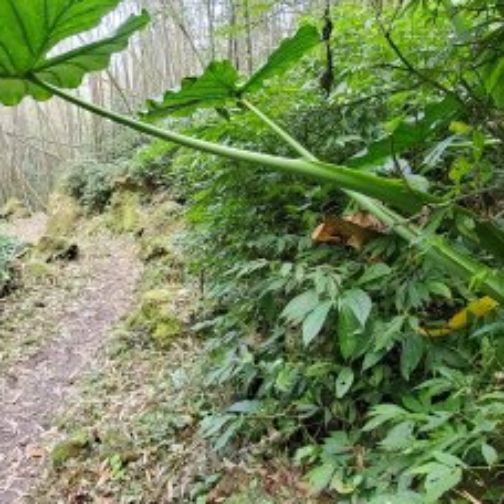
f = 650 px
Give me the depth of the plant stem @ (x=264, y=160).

about 99.0 centimetres

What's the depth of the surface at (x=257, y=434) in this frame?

about 204.5 centimetres

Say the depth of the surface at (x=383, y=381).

about 166.9 centimetres

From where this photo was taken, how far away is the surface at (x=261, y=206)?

about 228.7 centimetres

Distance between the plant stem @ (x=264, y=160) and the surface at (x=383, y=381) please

about 94.3 centimetres

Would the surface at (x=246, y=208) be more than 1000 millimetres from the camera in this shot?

yes

